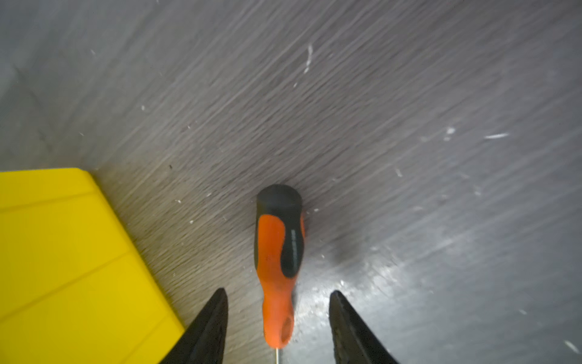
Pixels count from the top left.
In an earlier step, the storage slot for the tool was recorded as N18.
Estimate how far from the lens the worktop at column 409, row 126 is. approx. 0.093 m
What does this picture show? An orange and black screwdriver lies on a grey surface beside a yellow box-like object, with two dark gripper fingers at the bottom edge.
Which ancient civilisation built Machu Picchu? The Inca
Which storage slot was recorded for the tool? N18
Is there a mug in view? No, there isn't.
